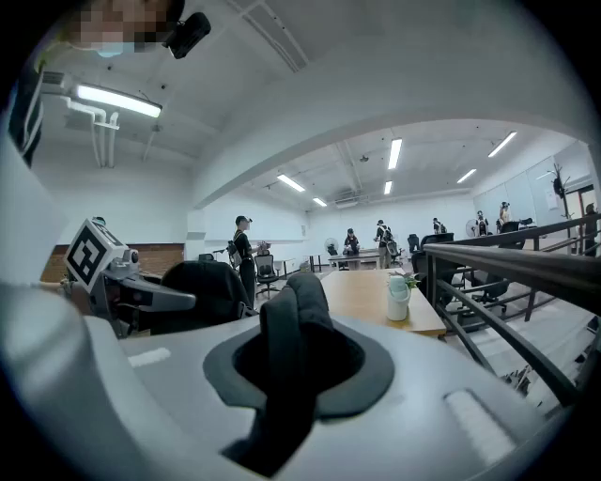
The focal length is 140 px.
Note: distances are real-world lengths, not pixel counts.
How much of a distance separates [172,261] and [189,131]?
8.608ft

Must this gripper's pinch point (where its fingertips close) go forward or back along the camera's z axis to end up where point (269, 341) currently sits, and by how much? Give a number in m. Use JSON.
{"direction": "back", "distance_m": 0.036}

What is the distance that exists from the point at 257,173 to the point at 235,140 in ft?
2.537

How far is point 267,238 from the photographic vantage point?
4898 mm

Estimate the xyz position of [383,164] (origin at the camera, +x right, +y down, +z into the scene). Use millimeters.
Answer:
(3031, -2758, 4377)

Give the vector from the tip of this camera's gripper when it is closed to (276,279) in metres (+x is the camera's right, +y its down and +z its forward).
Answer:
(-0.600, 0.943, 3.420)

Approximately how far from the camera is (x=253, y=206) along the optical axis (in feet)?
14.602

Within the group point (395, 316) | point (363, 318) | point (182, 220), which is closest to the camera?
point (395, 316)

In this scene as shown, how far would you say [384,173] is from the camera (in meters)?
5.001

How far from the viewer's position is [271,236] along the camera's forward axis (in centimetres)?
510.0

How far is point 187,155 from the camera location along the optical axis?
2303 mm

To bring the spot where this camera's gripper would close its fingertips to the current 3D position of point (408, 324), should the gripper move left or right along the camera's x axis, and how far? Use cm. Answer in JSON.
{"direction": "right", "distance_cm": 44.9}

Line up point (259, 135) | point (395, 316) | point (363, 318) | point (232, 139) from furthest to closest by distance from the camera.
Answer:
point (232, 139)
point (259, 135)
point (363, 318)
point (395, 316)

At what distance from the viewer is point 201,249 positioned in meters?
2.832

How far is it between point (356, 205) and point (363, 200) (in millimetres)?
437

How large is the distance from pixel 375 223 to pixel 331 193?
246.2 centimetres

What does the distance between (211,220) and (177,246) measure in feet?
3.515

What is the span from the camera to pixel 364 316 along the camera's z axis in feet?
1.990

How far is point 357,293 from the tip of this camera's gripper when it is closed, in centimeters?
98.7

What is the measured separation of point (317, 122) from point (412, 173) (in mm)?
6011

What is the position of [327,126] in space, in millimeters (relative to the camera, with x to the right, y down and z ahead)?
(269, -1144, 1183)

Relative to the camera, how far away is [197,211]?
268.5 centimetres

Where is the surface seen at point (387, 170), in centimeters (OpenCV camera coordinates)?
(344.3, -277.5, 477.0)

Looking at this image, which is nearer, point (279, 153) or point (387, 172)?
point (279, 153)

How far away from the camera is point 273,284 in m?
4.622

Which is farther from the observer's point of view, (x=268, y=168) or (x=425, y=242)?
(x=268, y=168)
